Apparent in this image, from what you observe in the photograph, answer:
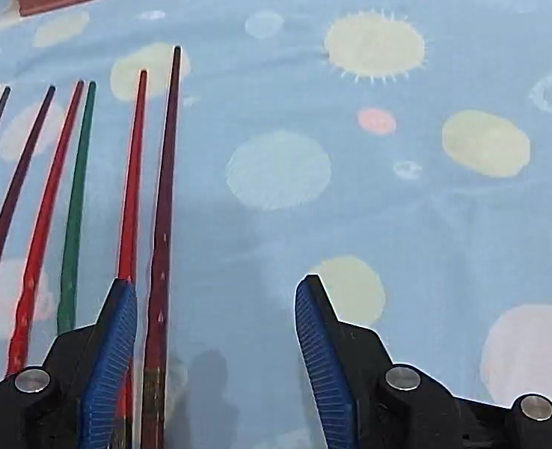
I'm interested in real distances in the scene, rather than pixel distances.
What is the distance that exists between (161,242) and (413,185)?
0.380 ft

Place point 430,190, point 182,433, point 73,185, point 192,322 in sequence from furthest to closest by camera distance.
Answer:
point 73,185
point 430,190
point 192,322
point 182,433

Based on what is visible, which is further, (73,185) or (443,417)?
(73,185)

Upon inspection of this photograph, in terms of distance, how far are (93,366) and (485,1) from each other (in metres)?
0.327

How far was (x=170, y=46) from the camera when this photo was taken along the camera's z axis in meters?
0.280

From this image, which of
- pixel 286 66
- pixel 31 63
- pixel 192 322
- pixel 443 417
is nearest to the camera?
pixel 443 417

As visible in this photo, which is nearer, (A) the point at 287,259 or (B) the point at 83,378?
(B) the point at 83,378

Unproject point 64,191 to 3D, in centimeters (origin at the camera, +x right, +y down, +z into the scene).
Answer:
(-10.9, -1.6, 22.3)

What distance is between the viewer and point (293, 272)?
0.189 metres

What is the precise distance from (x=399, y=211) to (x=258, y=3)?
189 millimetres

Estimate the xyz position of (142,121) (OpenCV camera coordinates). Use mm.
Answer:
(-73, -56, 244)

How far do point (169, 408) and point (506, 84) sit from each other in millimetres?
236

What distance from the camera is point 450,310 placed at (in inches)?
6.74

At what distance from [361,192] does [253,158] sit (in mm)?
55

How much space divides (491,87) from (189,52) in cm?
18.5

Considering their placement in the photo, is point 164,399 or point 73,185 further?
point 73,185

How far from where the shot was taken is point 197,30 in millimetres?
287

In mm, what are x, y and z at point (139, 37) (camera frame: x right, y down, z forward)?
(-92, -129, 291)

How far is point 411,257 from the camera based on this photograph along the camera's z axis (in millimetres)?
186

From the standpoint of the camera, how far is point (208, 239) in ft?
0.659

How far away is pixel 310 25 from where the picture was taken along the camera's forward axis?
277 millimetres

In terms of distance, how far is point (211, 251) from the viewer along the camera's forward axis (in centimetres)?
19.8

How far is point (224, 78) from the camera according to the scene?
0.844 feet
